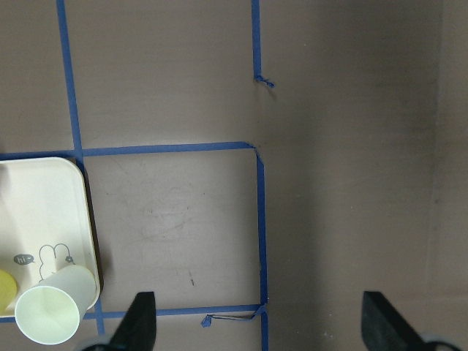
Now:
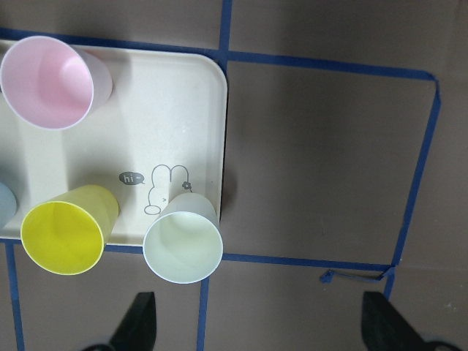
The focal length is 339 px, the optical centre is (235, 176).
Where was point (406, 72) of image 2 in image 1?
[227, 145]
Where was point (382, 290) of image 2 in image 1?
[259, 327]
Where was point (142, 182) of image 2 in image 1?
[33, 261]
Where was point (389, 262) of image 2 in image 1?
[258, 302]
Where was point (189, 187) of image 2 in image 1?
[71, 260]
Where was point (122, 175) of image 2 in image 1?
[16, 258]
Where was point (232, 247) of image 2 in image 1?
[117, 306]
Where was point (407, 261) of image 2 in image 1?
[274, 298]
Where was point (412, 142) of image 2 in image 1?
[248, 198]
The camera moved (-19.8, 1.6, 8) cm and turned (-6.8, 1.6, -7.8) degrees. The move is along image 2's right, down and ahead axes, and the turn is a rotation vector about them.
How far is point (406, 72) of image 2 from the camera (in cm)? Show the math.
In image 1: (227, 145)
Lens distortion: small
Corrected for the turn = (227, 145) rotated by (6.8, -1.6, 7.8) degrees = (224, 102)
Shift in x = 224 - 406 = -182 px
Pixels from centre = 224 - 235 = -11 px
Depth = (focal length * move right - pixels from centre * move ahead) / shift = (339 * (-19.8) - (-11) * 8) / (-182) = (-6712.2 - (-88)) / (-182) = -6624.2 / (-182) = 36.4 cm
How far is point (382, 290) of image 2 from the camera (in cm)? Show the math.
In image 1: (259, 327)
Lens distortion: small
Corrected for the turn = (259, 327) rotated by (6.8, -1.6, 7.8) degrees = (232, 282)
Shift in x = 232 - 382 = -150 px
Pixels from centre = 232 - 235 = -3 px
Depth = (focal length * move right - pixels from centre * move ahead) / shift = (339 * (-19.8) - (-3) * 8) / (-150) = (-6712.2 - (-24)) / (-150) = -6688.2 / (-150) = 44.6 cm
